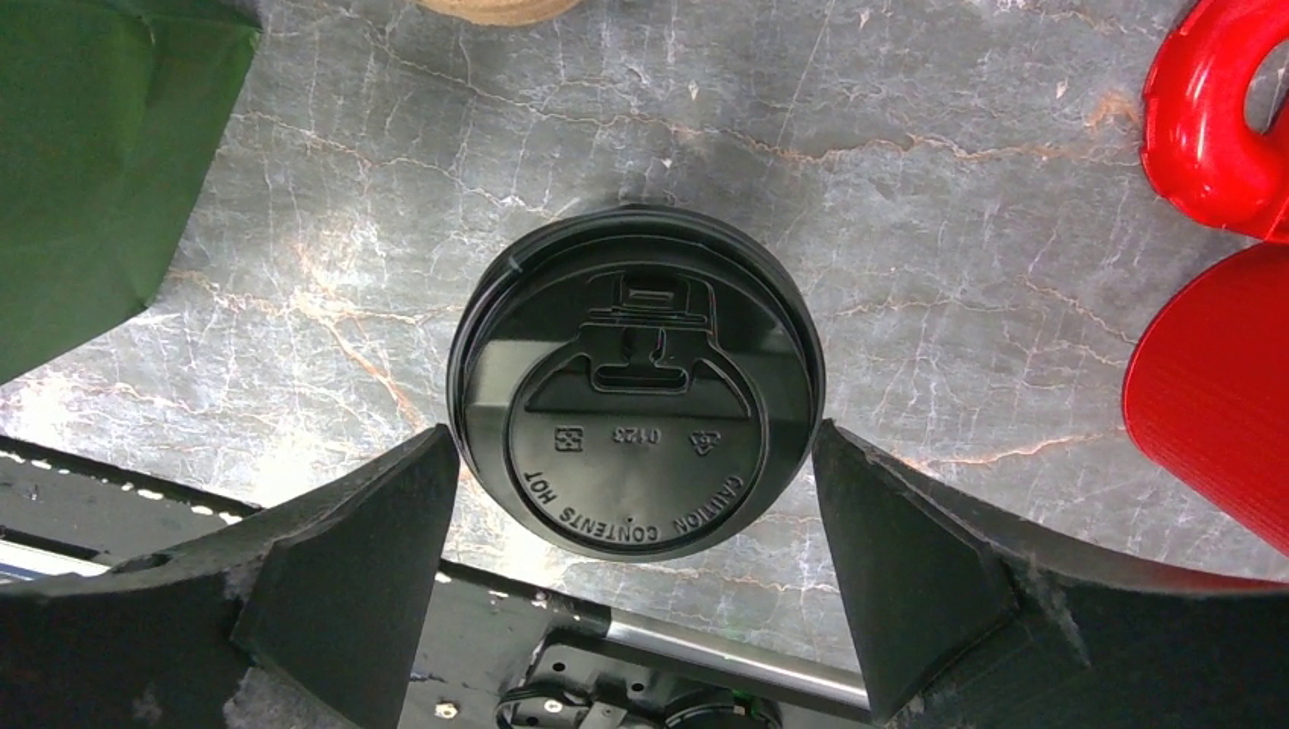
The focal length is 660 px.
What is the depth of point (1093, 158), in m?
0.229
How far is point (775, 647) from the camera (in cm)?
32.2
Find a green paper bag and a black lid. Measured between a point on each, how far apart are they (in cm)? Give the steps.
Green paper bag: pixel (122, 69), depth ~ 15.1 cm
Black lid: pixel (637, 360), depth ~ 14.3 cm
Difference across the image ~ 13.7 cm
Depth difference = 15.1 - 14.3 = 0.8 cm
Total distance = sqrt(difference across the image**2 + depth difference**2) = sqrt(13.7**2 + 0.8**2) = 13.7 cm
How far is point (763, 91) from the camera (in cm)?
21.6
